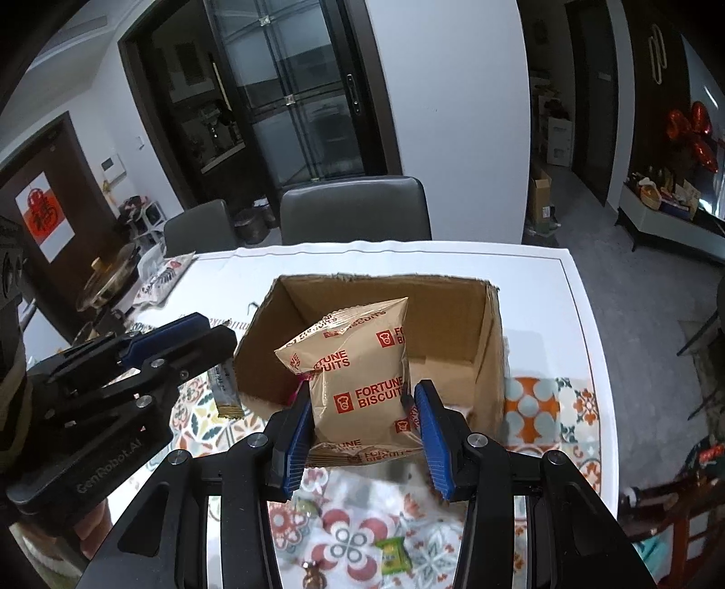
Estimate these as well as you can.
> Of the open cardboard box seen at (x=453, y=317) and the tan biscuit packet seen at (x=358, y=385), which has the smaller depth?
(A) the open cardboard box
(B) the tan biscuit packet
B
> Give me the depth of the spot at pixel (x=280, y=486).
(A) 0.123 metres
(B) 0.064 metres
B
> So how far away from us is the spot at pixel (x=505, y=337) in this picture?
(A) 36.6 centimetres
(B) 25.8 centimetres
A
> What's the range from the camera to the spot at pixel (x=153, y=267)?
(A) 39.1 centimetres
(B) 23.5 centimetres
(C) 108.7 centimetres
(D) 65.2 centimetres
D
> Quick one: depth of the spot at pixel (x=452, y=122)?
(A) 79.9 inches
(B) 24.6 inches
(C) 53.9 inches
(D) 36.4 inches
D
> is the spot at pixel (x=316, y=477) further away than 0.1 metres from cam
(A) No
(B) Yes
B
